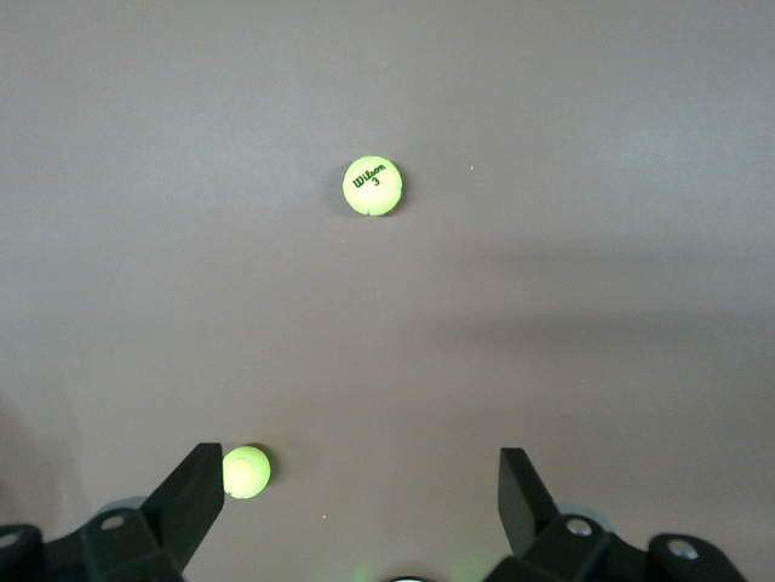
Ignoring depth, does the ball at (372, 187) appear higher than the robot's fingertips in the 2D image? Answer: Yes.
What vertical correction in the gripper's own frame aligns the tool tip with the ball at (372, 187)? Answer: Up 15 centimeters.
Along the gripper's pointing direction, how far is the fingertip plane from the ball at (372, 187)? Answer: 38 centimeters.
